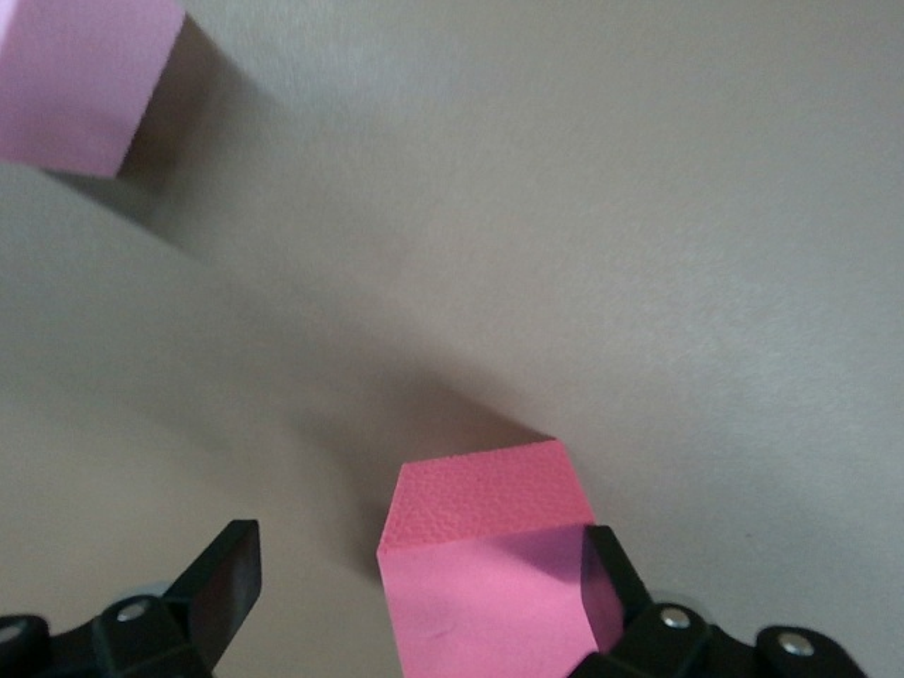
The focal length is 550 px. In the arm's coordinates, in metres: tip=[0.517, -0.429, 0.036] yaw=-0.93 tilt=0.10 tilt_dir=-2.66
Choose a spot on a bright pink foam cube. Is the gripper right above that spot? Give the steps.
Bright pink foam cube: pixel (478, 557)
Where the gripper would land: (422, 552)
Offset right in the picture ≈ 0.016 m
Offset up in the picture ≈ 0.010 m
Picture right, in the arm's axes = (cos(yaw), sin(yaw)) = (cos(-0.93), sin(-0.93)) = (0.598, -0.802)
Picture up, in the arm's axes = (-sin(yaw), cos(yaw)) = (0.802, 0.598)
Move = offset right × picture right + offset up × picture up = 0.016 × (0.598, -0.802) + 0.010 × (0.802, 0.598) = (0.018, -0.007) m
Goal = tip + move = (0.517, -0.429) + (0.018, -0.007) = (0.535, -0.436) m
Length of the move = √(0.018² + (-0.007)²) = 0.019 m
Lined up (within 0.02 m)? 0.019 < 0.02, so yes
